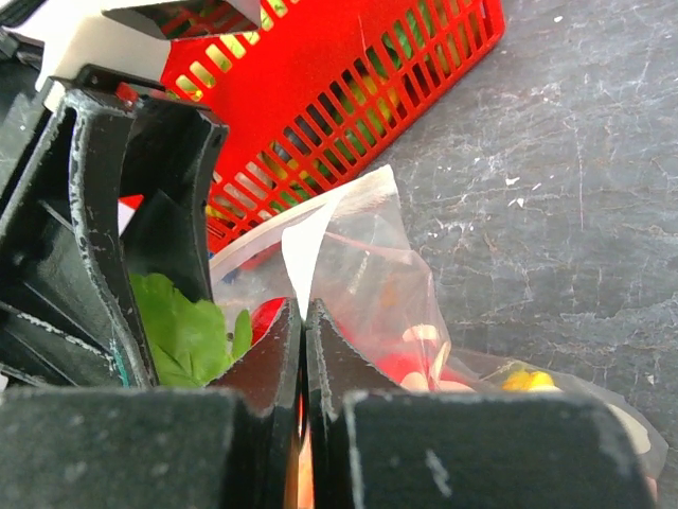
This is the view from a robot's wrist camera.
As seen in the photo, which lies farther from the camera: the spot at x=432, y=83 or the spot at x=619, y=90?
The spot at x=432, y=83 is the more distant one.
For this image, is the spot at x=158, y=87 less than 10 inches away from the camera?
yep
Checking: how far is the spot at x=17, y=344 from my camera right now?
6.2 inches, roughly.
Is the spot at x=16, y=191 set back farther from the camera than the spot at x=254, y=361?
yep
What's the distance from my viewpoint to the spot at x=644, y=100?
14.3 inches from the camera.
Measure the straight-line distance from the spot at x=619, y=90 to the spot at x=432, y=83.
Roughly 6.6 inches in a straight line.
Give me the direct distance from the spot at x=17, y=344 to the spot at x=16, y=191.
roughly 2.3 inches
